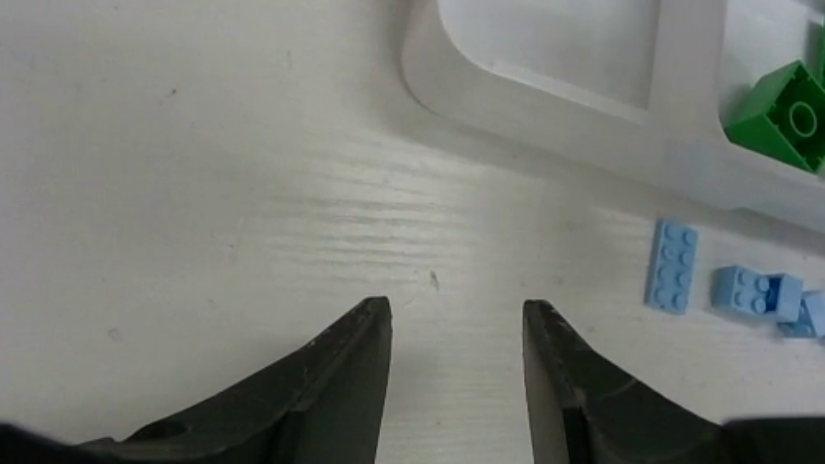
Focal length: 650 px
A vertical line starts at the photo's centre and slides sideways. To cross the white tray at x=590, y=20 before reaching a side edge, which way should it slide, left or right?
Right

Does hugging the left side of the frame give less or more clearance from the white tray at x=590, y=20 than hugging the right side?
More

To retreat from the green brick at x=788, y=119, should a gripper at the image's centre head right or left in the picture?
Left

